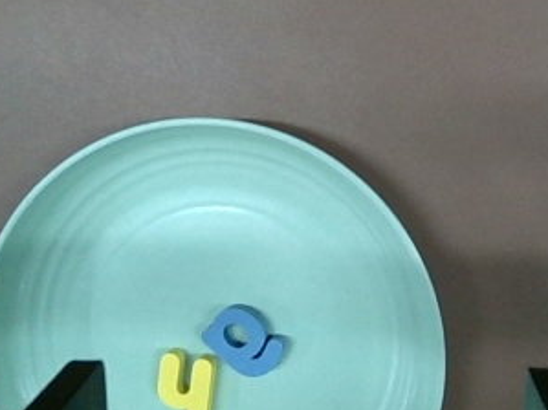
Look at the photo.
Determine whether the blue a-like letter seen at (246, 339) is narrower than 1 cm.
Nope
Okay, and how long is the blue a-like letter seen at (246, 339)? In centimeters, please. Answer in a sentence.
The actual length of the blue a-like letter seen at (246, 339) is close to 3.4 cm.
